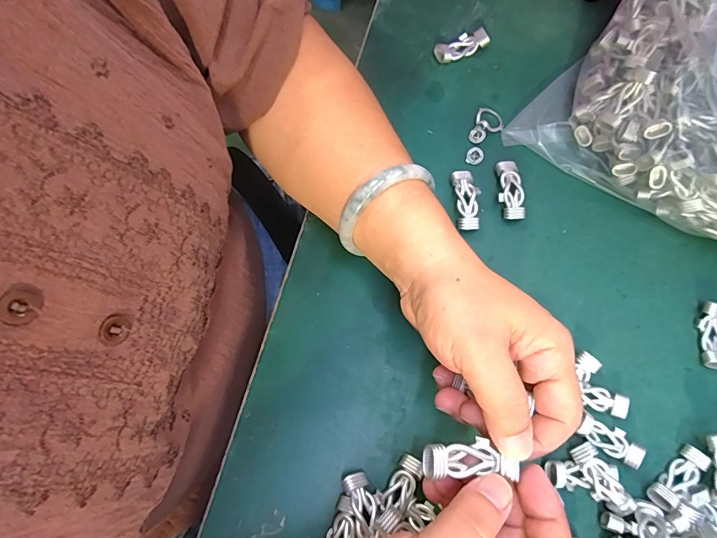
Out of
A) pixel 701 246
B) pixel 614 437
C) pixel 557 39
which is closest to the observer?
pixel 614 437

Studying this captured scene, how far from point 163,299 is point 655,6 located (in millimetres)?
381

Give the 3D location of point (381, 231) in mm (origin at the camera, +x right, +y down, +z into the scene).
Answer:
(13, -21, 239)

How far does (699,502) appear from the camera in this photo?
0.255 meters

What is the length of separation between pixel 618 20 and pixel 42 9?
36.5 centimetres

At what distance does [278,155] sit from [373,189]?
0.253ft

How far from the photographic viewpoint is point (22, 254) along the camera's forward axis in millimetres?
159

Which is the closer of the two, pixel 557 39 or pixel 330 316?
pixel 330 316

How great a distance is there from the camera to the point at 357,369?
11.02 inches

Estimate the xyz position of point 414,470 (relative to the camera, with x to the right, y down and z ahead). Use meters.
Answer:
(0.034, 0.121, 0.254)

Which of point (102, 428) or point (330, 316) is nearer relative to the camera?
point (102, 428)

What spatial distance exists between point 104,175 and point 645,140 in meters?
0.322

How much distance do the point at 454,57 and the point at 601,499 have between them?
33.3 cm

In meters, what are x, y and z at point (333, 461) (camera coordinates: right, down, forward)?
(-0.015, 0.120, 0.265)

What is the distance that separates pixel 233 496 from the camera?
10.18 inches

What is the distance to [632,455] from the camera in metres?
0.261

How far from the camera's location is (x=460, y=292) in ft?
0.661

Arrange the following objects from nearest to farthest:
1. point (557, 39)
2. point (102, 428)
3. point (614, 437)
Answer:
1. point (102, 428)
2. point (614, 437)
3. point (557, 39)

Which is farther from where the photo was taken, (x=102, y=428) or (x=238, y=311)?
(x=238, y=311)

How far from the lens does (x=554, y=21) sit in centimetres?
36.1

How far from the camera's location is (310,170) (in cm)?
26.5

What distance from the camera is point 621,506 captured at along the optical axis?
252 millimetres

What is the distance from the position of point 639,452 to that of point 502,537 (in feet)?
0.418
